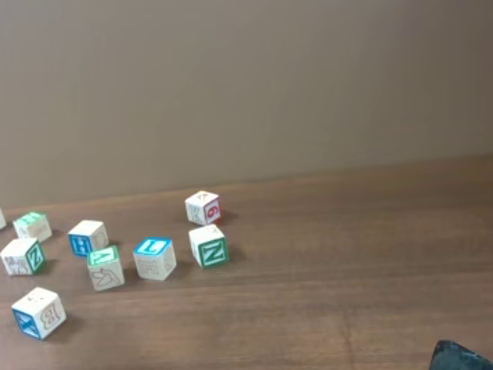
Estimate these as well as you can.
1. If the green-lettered cube at (208, 239) stays put and the pale wooden letter cube at (39, 311) is nudged so they separate, which way is the pale wooden letter cube at (39, 311) nudged, right or left, as the camera sees it?
left
2. If I slice the image with a vertical cut through the gripper, which piece, left or right, would not contain the pale wooden letter cube at (39, 311)?
right
3. Measuring in pixels up from the bottom edge of the photo, is the pale wooden letter cube at (39, 311) at a greater height than the green-lettered cube at (208, 239)?
no
